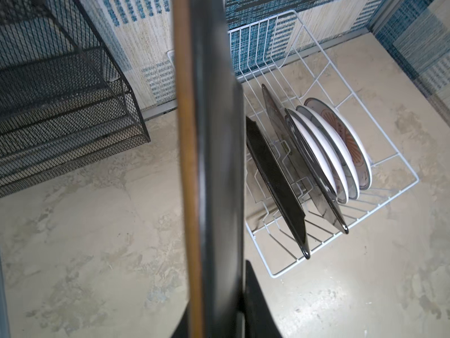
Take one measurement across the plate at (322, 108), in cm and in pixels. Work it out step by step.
Actual span: about 15.3 cm
Opposite edges: (317, 98), (371, 180)
Apparent span = sqrt((371 - 317)^2 + (180 - 98)^2) = 98 px
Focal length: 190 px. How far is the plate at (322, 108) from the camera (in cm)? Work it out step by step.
Depth = focal length * actual span / apparent span = 190 * 15.3 / 98 = 29.7 cm
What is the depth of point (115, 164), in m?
0.43
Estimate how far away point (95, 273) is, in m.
0.37
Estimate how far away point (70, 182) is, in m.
0.41
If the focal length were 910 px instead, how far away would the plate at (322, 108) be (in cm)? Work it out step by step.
Depth = focal length * actual span / apparent span = 910 * 15.3 / 98 = 142.1 cm
